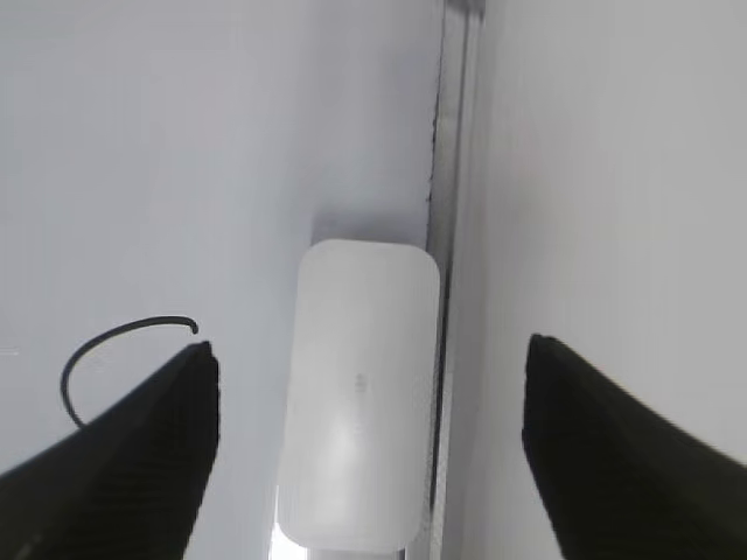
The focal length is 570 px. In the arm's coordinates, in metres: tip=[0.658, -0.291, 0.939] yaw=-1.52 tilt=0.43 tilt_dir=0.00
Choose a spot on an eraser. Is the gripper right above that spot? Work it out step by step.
Eraser: at (370, 345)
Spot straight below the gripper: (358, 315)
Error right in the picture ≈ 0.005 m
Error up in the picture ≈ -0.014 m
Picture right, in the arm's axes = (cos(yaw), sin(yaw)) = (cos(-1.52), sin(-1.52)) = (0.051, -0.999)
Picture up, in the arm's axes = (-sin(yaw), cos(yaw)) = (0.999, 0.051)
Move = error right · picture right + error up · picture up = 0.005 · (0.051, -0.999) + (-0.014) · (0.999, 0.051) = (-0.014, -0.006) m
New position = tip + move = (0.658, -0.291) + (-0.014, -0.006) = (0.644, -0.297) m
Distance to move = √((-0.014)² + (-0.006)²) = 0.015 m
Lined up (within 0.02 m)? 0.015 < 0.02, so yes
